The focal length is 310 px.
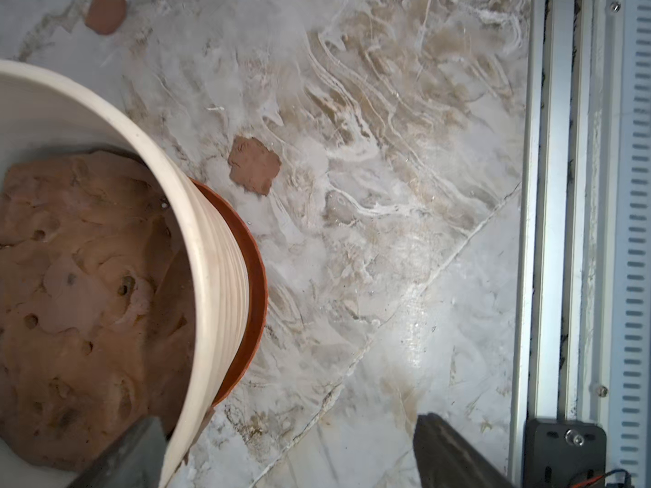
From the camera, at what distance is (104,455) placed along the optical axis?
6.7 cm

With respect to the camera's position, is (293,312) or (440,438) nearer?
(440,438)

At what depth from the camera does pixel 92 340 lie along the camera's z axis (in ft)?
0.528

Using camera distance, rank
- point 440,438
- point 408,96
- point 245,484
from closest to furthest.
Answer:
point 440,438 < point 245,484 < point 408,96

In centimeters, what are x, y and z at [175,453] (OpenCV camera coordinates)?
(-5.9, 7.6, 11.0)

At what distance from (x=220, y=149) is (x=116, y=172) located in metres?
0.128

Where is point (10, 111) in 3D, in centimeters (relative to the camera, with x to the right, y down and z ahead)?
(-15.6, -6.2, 13.7)

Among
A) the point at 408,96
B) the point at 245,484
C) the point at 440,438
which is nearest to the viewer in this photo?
the point at 440,438

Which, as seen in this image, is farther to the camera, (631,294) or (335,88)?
(631,294)

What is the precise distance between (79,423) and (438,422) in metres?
0.194

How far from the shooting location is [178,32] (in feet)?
0.970

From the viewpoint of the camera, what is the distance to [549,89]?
0.343m

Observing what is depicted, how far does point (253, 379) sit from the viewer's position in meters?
0.282

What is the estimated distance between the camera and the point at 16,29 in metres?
0.275

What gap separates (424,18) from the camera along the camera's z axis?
0.330 metres

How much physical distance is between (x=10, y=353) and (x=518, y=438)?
16.42 inches

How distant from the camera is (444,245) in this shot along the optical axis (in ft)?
1.038

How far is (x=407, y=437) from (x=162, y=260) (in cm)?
27.1

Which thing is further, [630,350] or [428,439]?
[630,350]

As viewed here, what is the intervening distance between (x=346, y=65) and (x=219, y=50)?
0.413 feet

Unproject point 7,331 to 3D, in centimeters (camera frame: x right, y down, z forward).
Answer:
(-18.8, 4.8, 15.8)

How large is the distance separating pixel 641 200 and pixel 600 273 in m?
0.081

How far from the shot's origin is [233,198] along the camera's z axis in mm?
292
